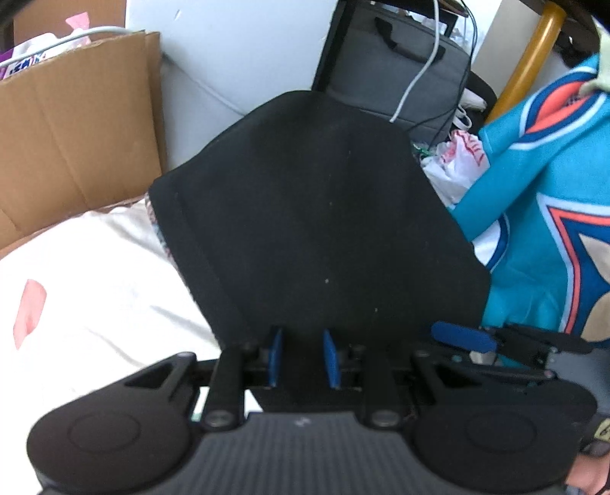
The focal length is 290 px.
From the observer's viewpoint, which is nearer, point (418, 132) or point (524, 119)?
point (524, 119)

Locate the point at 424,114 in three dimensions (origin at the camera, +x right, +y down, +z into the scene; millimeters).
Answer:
(259, -330, 514)

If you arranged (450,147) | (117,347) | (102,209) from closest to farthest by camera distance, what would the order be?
(117,347), (102,209), (450,147)

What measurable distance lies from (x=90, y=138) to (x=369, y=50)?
1.554 ft

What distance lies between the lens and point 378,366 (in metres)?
0.086

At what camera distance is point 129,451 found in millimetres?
41

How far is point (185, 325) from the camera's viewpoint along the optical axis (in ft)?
0.703

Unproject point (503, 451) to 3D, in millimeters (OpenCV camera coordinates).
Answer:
(42, 40, 39)

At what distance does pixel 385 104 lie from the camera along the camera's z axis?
0.489 m

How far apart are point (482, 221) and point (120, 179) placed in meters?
0.389

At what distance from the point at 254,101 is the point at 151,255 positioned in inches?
8.13

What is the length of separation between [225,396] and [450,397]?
2.40 inches

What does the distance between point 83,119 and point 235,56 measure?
6.48 inches

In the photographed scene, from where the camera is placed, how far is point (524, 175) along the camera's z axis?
0.179 m

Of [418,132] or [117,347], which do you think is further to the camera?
[418,132]

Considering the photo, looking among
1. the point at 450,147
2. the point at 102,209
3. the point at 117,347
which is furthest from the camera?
the point at 450,147

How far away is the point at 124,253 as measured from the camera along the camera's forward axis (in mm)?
227

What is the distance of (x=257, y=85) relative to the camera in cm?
27.2

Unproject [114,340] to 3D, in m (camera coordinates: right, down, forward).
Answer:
(-0.157, 0.062, 0.191)

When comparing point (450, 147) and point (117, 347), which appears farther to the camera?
point (450, 147)

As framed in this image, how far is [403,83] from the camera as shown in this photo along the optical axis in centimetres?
45.7

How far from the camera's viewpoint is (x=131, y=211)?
254 millimetres

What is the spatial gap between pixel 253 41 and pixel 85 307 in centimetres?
30.9
